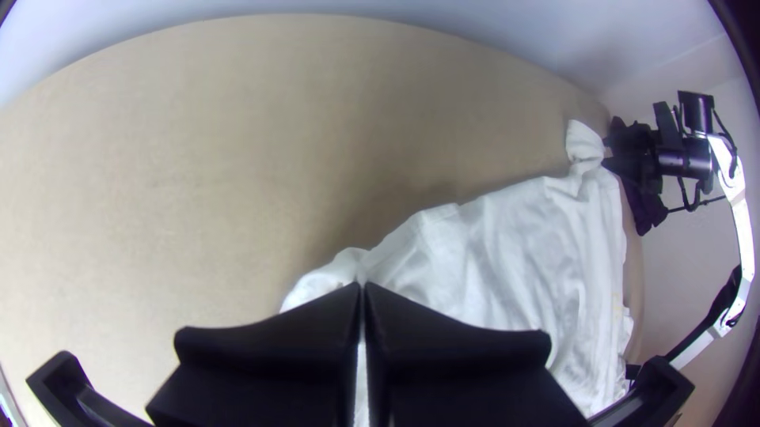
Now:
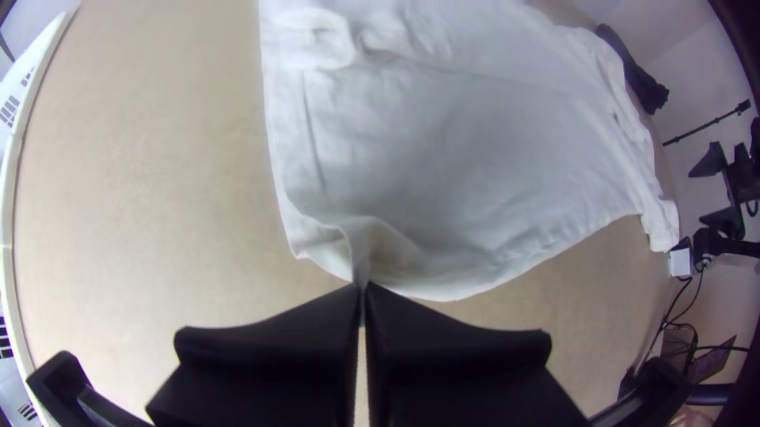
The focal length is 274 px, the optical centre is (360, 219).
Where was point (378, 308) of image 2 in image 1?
on the gripper
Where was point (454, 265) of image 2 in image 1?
out of view
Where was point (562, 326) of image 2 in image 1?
out of view
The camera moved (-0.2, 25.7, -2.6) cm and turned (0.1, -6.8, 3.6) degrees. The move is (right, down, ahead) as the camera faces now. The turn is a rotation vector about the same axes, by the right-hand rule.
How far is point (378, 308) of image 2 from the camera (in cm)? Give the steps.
In image 1: it moves with the camera, so can't triangulate
Estimated depth ≈ 7.2 cm
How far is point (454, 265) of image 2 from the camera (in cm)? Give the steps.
In image 1: out of view, so can't triangulate
Estimated depth ≈ 15.1 cm
